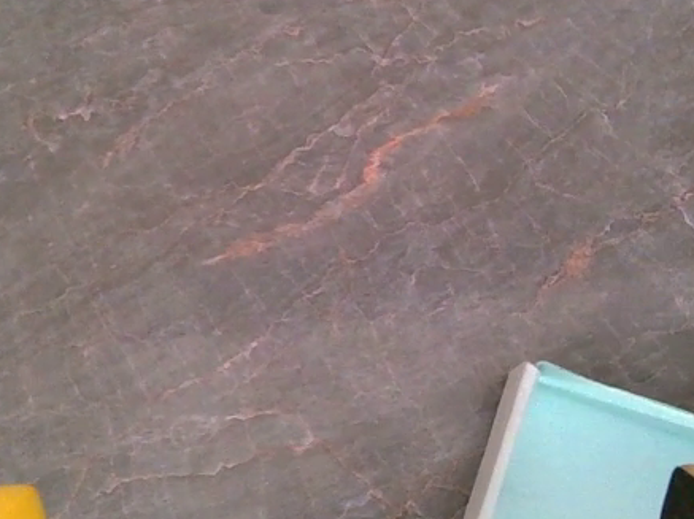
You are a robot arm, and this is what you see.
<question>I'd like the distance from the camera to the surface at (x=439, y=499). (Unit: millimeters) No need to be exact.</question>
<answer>279 mm</answer>
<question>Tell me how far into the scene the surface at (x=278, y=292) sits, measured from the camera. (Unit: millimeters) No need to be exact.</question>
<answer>311 mm</answer>
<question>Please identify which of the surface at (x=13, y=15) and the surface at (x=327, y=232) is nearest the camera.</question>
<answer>the surface at (x=327, y=232)</answer>
